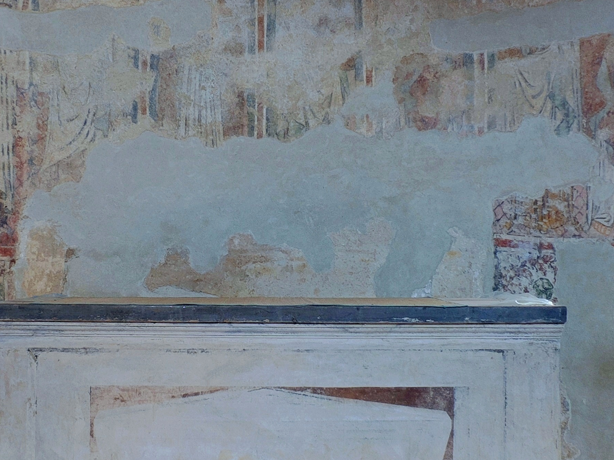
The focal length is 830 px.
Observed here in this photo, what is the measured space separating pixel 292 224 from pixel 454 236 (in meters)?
1.33

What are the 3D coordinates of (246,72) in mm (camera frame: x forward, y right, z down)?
(7050, -516, -1337)

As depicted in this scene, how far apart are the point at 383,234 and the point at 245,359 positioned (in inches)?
119

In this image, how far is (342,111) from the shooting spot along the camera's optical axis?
7086 millimetres

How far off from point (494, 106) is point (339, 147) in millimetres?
1300

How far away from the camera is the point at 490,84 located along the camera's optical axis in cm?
693

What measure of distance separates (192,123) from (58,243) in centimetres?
148

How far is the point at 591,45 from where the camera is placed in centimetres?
656

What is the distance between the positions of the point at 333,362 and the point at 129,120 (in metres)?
3.45

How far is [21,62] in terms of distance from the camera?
6.48 meters

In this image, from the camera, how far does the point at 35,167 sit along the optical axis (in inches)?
256

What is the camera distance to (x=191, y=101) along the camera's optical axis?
6937 millimetres

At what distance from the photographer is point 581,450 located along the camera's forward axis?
6450 millimetres

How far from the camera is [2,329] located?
13.2ft

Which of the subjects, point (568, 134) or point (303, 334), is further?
point (568, 134)

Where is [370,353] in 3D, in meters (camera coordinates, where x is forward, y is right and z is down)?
(4.18, 0.31, 0.62)

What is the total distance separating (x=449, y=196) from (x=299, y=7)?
2.05 meters

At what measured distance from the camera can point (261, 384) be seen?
4.13m

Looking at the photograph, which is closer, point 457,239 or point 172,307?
point 172,307

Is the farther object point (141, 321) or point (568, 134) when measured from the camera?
point (568, 134)

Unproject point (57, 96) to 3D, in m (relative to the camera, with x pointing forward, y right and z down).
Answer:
(6.60, -2.01, -1.08)
